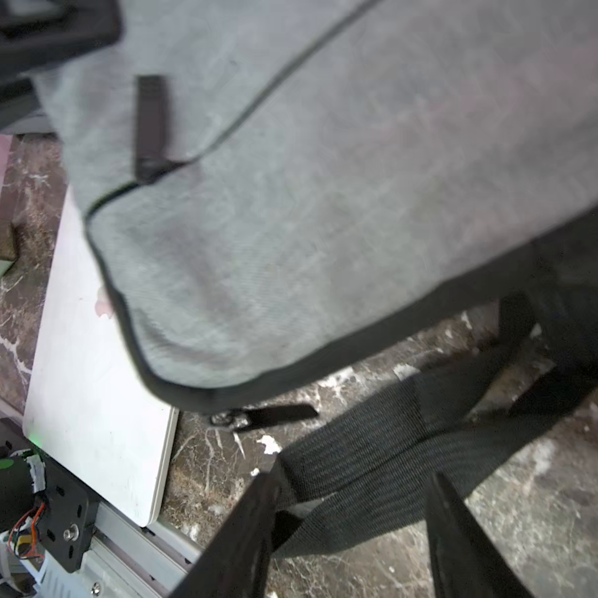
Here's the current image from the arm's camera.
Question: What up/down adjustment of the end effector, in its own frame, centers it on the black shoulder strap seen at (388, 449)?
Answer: Down 0.07 m

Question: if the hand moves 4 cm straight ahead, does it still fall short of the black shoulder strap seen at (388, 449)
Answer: Yep

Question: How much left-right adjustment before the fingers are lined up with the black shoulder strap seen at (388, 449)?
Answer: Right 0.02 m

